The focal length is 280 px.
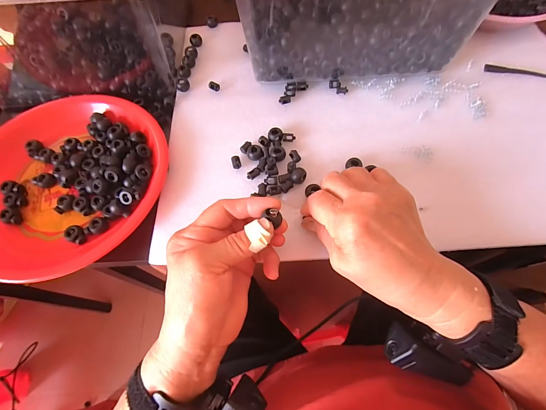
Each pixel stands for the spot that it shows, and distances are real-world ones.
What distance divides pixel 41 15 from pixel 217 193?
1.152 ft

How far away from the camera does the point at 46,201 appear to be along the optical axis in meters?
0.324

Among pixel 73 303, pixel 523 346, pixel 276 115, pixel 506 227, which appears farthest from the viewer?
pixel 73 303

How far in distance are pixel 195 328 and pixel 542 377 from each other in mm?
250

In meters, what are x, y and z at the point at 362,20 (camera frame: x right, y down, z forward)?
(0.110, -0.228, 0.349)

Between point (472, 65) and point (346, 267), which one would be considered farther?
point (472, 65)

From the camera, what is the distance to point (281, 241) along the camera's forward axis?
25.2 centimetres

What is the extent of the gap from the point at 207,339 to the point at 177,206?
5.82 inches

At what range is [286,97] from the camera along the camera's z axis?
1.169 ft

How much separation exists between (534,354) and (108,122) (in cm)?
46.5

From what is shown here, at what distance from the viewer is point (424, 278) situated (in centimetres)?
20.5

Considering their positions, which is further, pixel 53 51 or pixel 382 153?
pixel 53 51

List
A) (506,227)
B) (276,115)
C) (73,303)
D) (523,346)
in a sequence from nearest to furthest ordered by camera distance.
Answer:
1. (523,346)
2. (506,227)
3. (276,115)
4. (73,303)

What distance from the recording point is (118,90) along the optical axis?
1.218 ft

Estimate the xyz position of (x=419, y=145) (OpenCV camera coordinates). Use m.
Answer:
(0.167, -0.068, 0.323)

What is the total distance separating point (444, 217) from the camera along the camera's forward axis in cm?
29.0

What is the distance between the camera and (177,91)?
1.238ft

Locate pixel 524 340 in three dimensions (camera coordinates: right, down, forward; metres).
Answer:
(0.180, 0.097, 0.202)

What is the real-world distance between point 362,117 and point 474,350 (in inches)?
10.30

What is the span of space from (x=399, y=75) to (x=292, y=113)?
0.152m

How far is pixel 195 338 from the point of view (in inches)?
7.90

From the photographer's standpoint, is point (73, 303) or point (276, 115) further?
point (73, 303)

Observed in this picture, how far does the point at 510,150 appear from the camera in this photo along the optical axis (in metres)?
0.319
